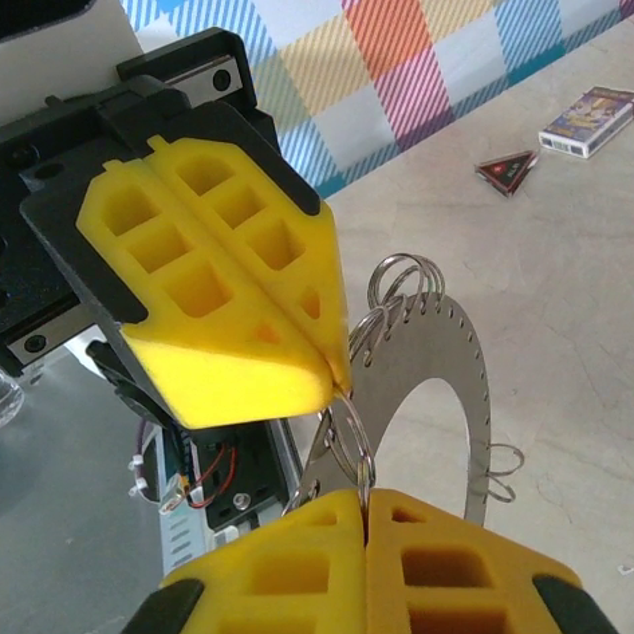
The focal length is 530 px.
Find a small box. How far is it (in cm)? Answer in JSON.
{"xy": [602, 110], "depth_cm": 52.8}
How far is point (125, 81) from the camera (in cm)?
13.9
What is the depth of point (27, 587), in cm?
46.3
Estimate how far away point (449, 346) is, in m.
0.173
